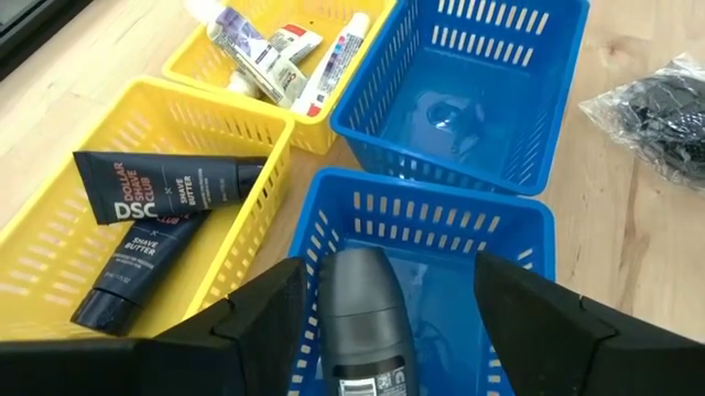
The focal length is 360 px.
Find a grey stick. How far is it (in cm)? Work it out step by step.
Pixel: (364, 319)
Edge pixels: (317, 328), (408, 319)
Span in pixels = √((408 - 317)² + (328 - 319)²) = 91 px
Physical span ≈ 4.1 cm
Distance from the camera = focal length × physical span / span in pixels = 360 × 4.1 / 91 = 16.2 cm
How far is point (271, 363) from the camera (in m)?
0.07
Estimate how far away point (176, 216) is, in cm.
21.0
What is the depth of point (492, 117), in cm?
25.0
